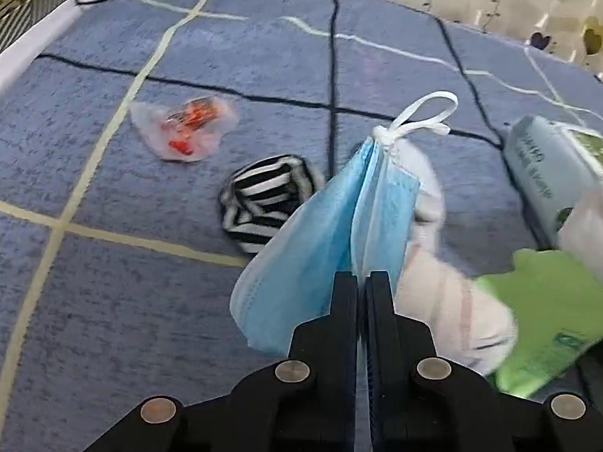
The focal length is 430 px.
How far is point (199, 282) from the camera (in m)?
0.212
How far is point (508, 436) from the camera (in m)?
0.058
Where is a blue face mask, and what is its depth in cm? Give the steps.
Location: (356, 225)
Edges: (321, 191), (402, 267)
Size in pixels = sqrt((402 - 321)^2 + (267 - 191)^2) = 111 px
True size: about 3.8 cm
Distance = focal length * true size / size in pixels = 430 * 3.8 / 111 = 14.7 cm
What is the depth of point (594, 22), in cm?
71.7
